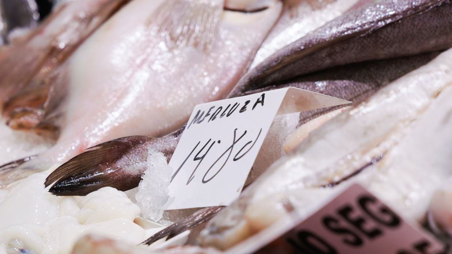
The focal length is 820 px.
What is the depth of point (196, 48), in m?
0.68
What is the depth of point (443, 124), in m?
0.41
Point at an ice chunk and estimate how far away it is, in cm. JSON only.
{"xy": [154, 186], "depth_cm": 54.2}
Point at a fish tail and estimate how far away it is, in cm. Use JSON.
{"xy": [105, 166], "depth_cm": 56.0}
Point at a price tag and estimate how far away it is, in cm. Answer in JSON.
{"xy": [352, 234], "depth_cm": 37.0}
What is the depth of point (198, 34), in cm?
68.1
